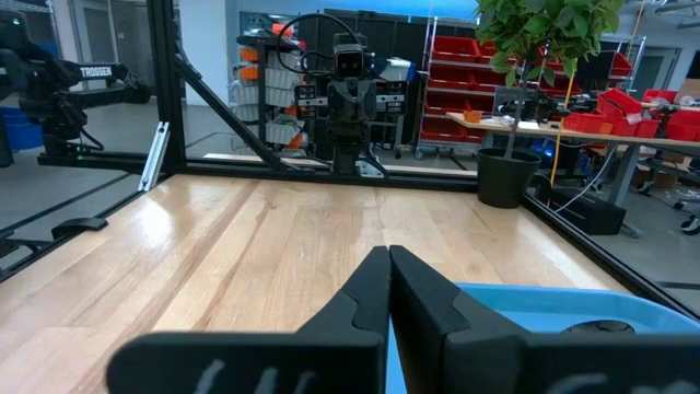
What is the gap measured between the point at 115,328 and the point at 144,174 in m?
0.423

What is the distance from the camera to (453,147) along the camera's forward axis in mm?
4789

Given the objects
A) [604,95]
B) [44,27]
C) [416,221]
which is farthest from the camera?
[44,27]

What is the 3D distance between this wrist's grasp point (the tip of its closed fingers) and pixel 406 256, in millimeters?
15

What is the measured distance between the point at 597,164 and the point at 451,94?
1.957m

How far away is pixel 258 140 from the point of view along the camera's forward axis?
2.430 feet

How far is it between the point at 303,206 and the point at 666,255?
3.069m

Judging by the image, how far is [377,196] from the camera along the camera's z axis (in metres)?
0.709

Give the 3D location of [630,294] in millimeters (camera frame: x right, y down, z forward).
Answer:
(345, 119, 430)

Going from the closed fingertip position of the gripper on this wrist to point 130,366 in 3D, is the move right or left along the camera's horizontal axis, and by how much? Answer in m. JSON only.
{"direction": "left", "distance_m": 0.033}

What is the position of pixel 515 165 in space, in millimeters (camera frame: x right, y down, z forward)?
(305, -61, 651)

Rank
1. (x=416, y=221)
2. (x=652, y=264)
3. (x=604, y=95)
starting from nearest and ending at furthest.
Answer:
1. (x=416, y=221)
2. (x=652, y=264)
3. (x=604, y=95)

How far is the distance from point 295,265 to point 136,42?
5600 millimetres

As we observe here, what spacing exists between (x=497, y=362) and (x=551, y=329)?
39.0 centimetres

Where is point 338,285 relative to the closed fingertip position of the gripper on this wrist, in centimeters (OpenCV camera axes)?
(-2.6, 8.3, 30.3)

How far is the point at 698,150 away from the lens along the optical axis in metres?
2.505

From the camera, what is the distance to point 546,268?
1.569ft

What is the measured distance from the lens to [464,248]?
1.699ft

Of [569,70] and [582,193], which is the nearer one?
[569,70]

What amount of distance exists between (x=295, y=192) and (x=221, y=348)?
67.7cm

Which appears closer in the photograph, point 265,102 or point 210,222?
point 210,222

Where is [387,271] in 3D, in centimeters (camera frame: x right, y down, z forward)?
(0.9, 1.7, 8.4)

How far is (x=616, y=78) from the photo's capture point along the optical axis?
461.6cm

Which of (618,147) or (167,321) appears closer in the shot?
(167,321)

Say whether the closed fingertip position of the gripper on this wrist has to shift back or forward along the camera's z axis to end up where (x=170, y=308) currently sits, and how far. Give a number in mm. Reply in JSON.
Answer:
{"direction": "forward", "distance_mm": 244}

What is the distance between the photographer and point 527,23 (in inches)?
20.66

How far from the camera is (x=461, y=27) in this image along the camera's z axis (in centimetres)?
456.8
